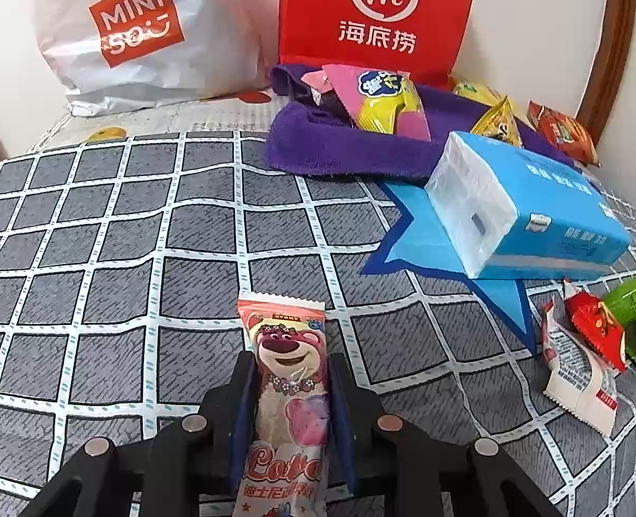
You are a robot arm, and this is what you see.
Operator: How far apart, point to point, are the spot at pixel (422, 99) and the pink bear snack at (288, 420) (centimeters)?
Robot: About 40.8 cm
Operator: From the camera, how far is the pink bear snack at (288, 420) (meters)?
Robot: About 0.089 m
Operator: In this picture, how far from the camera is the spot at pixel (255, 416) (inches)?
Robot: About 3.5 in
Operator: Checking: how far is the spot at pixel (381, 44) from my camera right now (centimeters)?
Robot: About 32.9 cm
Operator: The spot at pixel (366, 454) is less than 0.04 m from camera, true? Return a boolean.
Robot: False
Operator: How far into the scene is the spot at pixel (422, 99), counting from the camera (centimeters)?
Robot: About 37.0 cm
